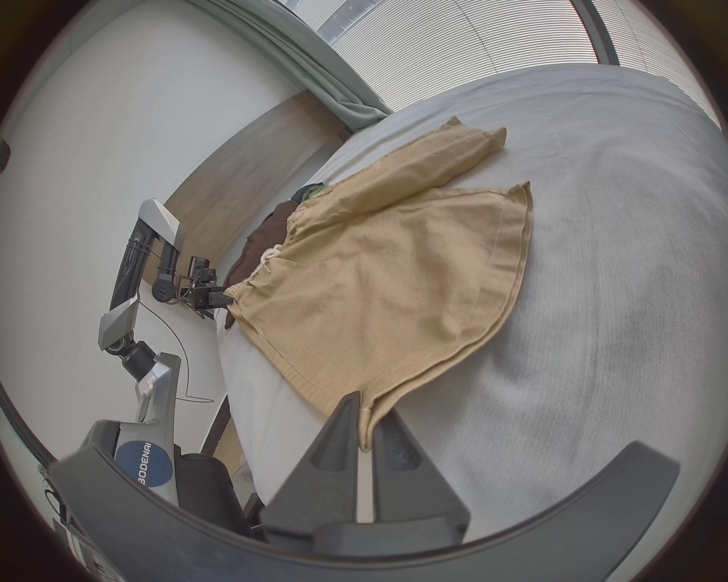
is the spot at x=238, y=396 more distant from the lens than the spot at x=334, y=387
[A] No [B] Yes

B

is the spot at x=470, y=374 more distant from the lens than the spot at x=311, y=236
[A] No [B] Yes

A

is the spot at x=353, y=122 more distant from the lens than the spot at x=371, y=226
[A] Yes [B] No

A

What's the as-the-crow-flies distance from the spot at x=311, y=236 to the spot at x=334, y=387?
[A] 0.53 m [B] 0.25 m

B

Estimate depth: the spot at x=301, y=264.
[A] 0.17 m [B] 0.33 m

B

If you stretched a string from the spot at x=238, y=396 straight to the spot at x=353, y=122, how long would it be?
[A] 0.90 m [B] 1.47 m

B

